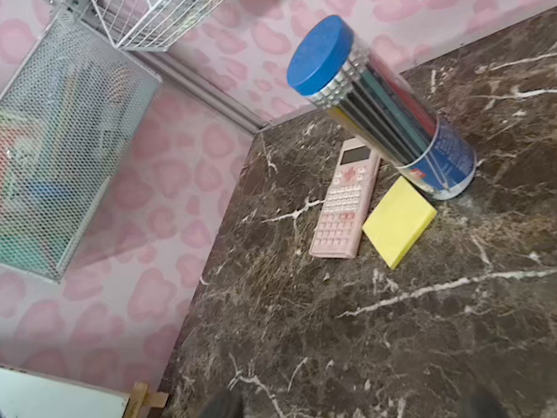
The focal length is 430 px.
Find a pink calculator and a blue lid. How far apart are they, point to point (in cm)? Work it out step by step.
Pink calculator: at (345, 204), depth ≈ 55.4 cm
Blue lid: at (324, 48), depth ≈ 34.7 cm
Offset across the image ≈ 13.4 cm
Depth offset = 55.4 - 34.7 = 20.7 cm
Distance = sqrt(offset across the image^2 + depth offset^2) = sqrt(13.4^2 + 20.7^2) = 24.7 cm
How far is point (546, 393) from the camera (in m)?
0.309
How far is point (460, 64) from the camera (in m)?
0.542
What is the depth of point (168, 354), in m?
0.800
